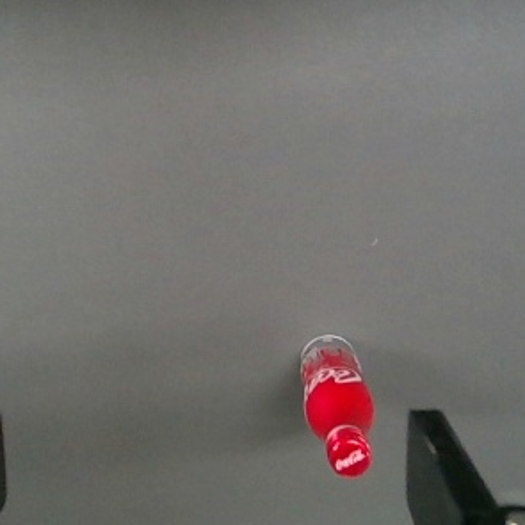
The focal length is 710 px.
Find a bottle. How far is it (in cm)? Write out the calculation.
Position in the image: (337, 399)
Endpoints: (304, 409), (372, 402)
Span in the image = √((372 − 304)² + (409 − 402)²) = 68 px
Actual span ≈ 5.5 cm
Depth = focal length × actual span / span in the image = 710 × 5.5 / 68 = 57.4 cm
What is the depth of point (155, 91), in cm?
62.4
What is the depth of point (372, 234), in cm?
62.7
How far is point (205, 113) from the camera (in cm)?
62.3
